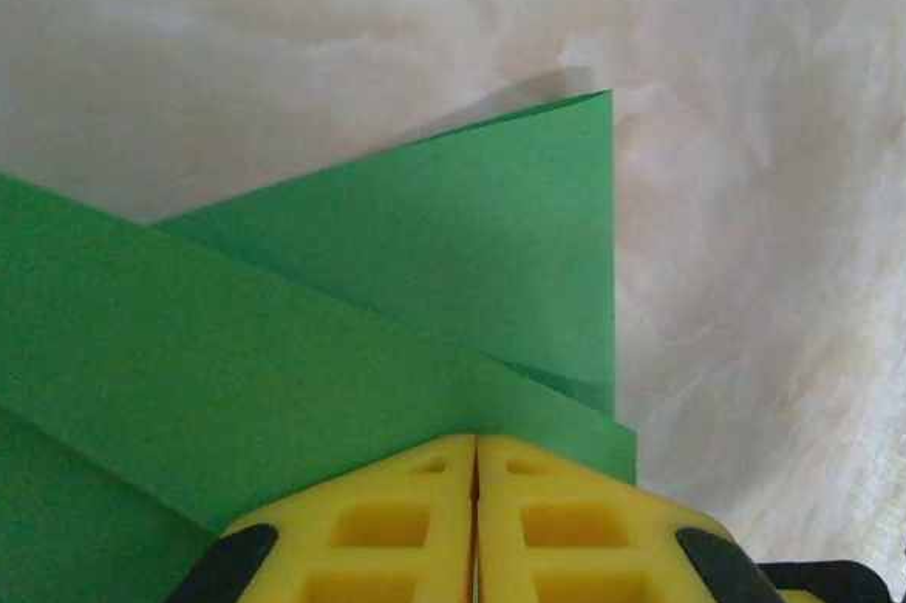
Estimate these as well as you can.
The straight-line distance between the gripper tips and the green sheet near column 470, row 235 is 3.7 cm.
